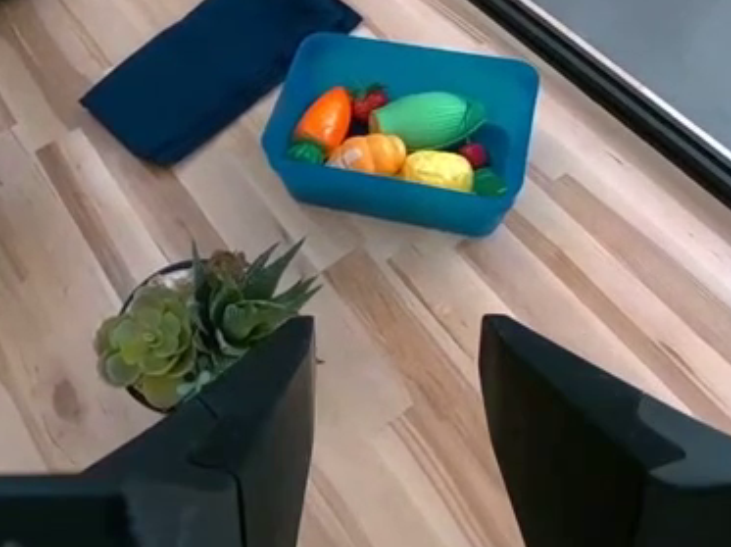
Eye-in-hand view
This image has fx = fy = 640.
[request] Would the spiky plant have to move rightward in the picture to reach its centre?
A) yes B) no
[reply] A
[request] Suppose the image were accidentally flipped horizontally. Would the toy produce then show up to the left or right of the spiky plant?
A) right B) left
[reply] B
